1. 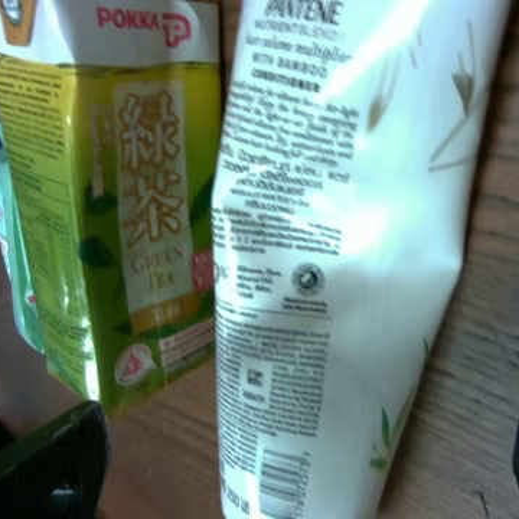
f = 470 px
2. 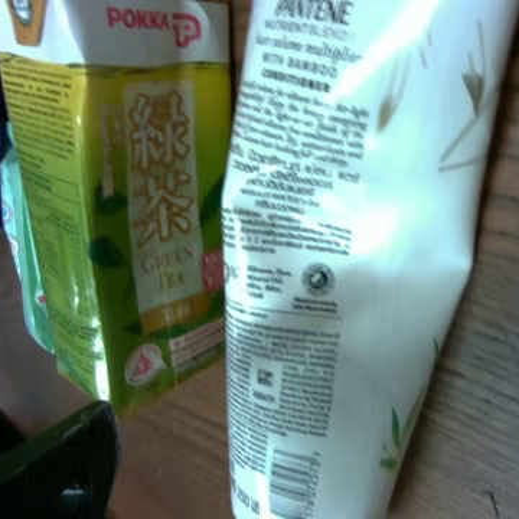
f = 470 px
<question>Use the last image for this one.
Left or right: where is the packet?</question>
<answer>Right.</answer>
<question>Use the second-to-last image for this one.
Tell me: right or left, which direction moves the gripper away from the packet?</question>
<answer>Left.</answer>
